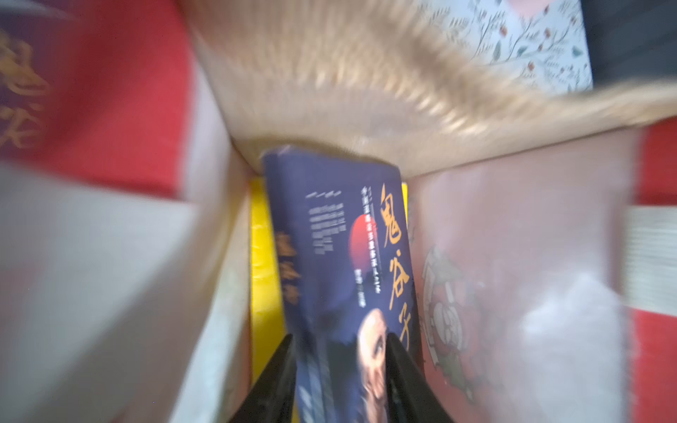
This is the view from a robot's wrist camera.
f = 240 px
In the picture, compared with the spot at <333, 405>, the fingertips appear higher.
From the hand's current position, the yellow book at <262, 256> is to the left.
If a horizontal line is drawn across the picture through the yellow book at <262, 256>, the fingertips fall below it.
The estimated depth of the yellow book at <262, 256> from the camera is 16.7 cm.
